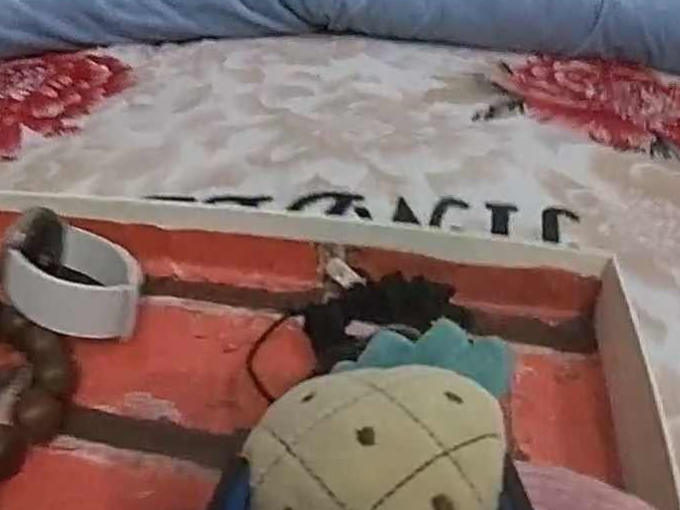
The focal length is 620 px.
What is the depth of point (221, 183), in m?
0.345
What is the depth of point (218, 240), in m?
0.270
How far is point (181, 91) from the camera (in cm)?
46.9
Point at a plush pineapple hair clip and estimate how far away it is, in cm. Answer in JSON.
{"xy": [377, 465], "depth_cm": 10.5}
